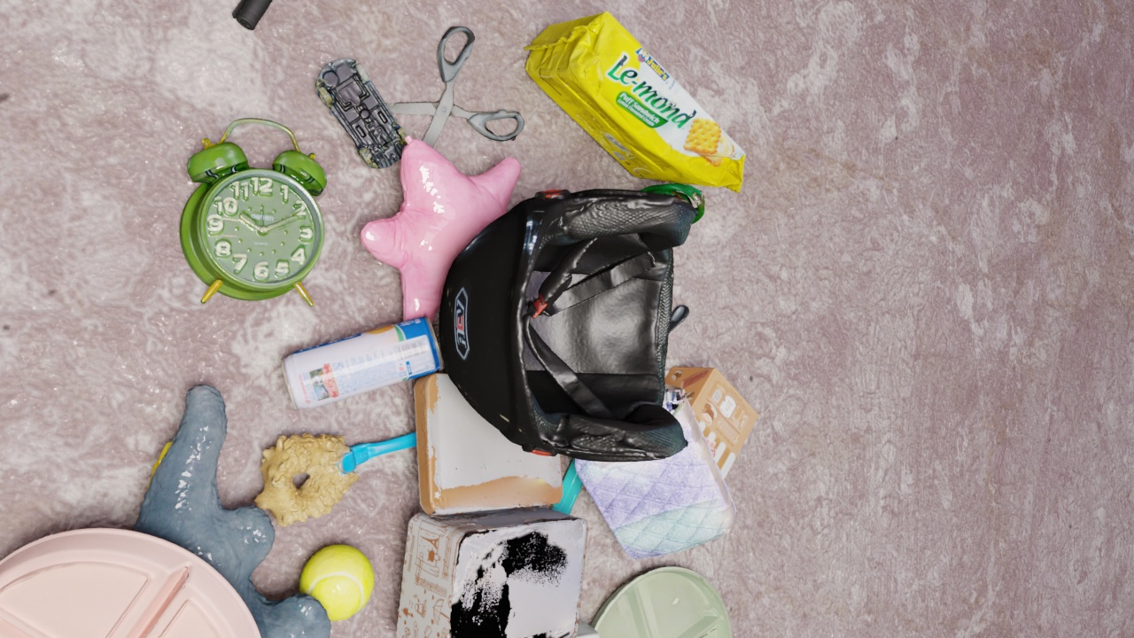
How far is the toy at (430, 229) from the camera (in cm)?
78.2
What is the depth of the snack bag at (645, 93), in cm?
86.1
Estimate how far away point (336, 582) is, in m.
0.696
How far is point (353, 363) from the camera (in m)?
0.707
